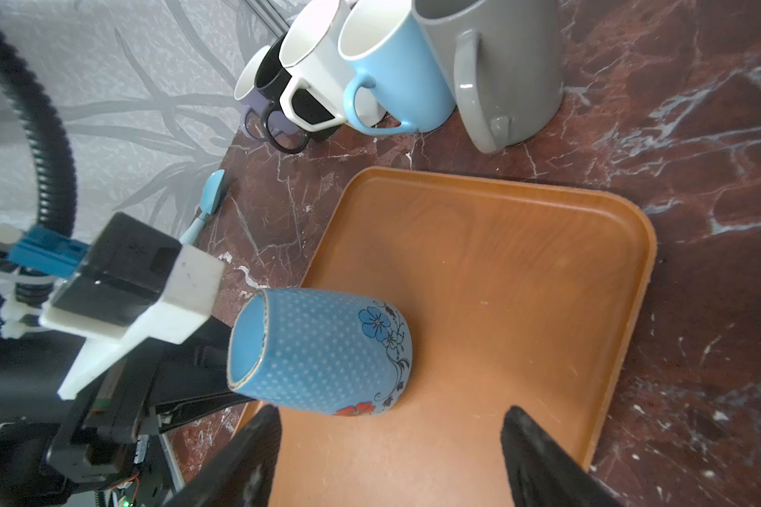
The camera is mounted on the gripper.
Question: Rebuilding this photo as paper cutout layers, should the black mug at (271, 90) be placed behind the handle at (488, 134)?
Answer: yes

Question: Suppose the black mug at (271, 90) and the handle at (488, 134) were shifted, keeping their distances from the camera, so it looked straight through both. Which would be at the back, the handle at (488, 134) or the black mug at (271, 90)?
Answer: the black mug

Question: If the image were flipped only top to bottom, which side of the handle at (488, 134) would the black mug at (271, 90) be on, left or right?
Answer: left

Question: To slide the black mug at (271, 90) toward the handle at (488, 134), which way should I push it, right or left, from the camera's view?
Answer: right

